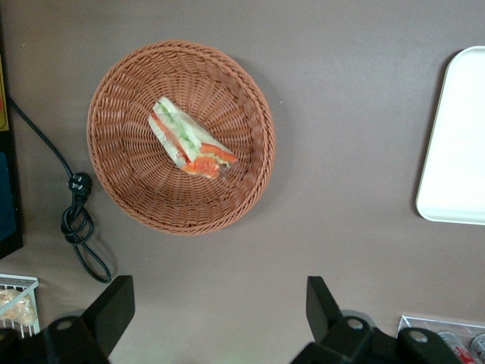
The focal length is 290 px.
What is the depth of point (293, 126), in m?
0.474
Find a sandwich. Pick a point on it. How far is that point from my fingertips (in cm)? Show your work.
Where the fingertips would meet: pixel (222, 280), depth ≈ 16.3 cm
Sandwich: pixel (189, 142), depth ≈ 37.9 cm
Forward = object depth - fingertip depth = 37.9 - 16.3 = 21.6 cm
Right of the fingertips ≈ -5.8 cm
Down from the fingertips ≈ -10.8 cm
Distance = √(forward² + right² + down²) = √(21.6² + (-5.8)² + (-10.8)²) = 24.8 cm
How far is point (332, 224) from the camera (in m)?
0.515
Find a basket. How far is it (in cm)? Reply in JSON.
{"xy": [122, 182], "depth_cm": 49.1}
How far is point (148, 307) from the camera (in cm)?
60.3
